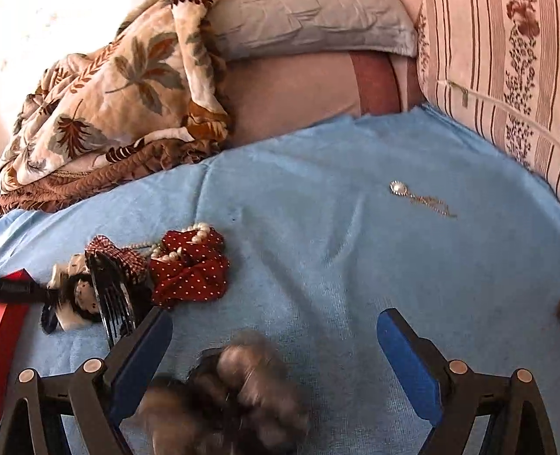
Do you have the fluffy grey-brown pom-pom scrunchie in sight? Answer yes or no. Yes.
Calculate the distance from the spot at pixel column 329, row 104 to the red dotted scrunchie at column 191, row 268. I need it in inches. 15.7 in.
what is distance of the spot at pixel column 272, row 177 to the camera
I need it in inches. 13.7 in.
